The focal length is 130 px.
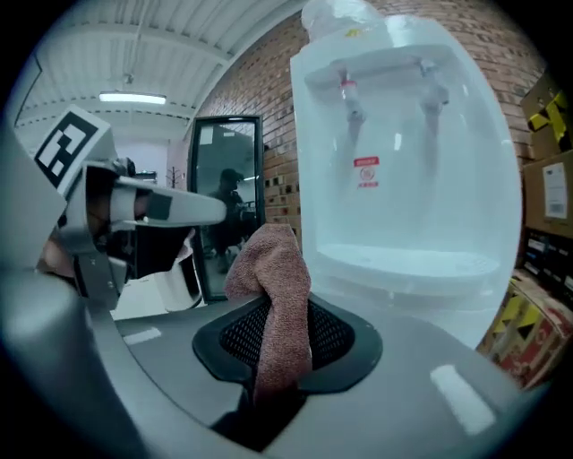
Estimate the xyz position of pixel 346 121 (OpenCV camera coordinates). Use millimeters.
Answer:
(86, -156, 164)

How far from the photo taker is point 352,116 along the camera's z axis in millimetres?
157

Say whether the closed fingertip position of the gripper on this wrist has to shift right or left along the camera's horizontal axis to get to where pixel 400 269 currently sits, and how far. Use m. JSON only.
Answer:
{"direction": "right", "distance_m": 0.114}

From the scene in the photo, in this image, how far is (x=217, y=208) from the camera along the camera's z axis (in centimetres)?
12.6

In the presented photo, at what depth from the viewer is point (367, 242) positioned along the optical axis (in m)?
0.17

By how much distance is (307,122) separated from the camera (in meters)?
0.17

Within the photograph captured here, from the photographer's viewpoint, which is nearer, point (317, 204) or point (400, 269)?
point (400, 269)

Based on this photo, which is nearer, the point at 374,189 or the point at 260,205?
the point at 374,189

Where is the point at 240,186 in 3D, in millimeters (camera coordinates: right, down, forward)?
(-239, -193, 640)

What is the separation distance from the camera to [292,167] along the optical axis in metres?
0.69

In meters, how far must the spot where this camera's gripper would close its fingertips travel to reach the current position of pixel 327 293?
0.11

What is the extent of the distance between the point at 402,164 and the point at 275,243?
0.590ft

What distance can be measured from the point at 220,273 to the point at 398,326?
2.461 ft

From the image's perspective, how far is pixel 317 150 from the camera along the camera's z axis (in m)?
0.18

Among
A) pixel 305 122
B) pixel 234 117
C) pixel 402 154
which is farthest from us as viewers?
pixel 234 117

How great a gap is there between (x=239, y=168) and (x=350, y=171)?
601mm

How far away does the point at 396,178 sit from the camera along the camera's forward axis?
13.9 cm

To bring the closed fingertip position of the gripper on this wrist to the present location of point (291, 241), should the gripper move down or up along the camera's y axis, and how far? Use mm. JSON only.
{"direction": "up", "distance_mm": 39}

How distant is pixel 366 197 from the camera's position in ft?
0.54

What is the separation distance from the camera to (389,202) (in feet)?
0.48

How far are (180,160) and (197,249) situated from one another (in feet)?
10.41

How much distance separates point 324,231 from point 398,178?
12.3 centimetres

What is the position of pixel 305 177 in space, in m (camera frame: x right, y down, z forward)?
(0.025, -0.068, 0.187)

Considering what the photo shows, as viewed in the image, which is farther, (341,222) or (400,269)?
(341,222)

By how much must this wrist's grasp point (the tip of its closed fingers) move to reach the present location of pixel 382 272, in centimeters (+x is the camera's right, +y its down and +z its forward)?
(9.7, -0.8, 0.4)

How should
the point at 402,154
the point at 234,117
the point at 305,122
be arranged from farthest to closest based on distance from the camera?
the point at 234,117
the point at 305,122
the point at 402,154

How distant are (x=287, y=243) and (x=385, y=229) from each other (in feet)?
0.44
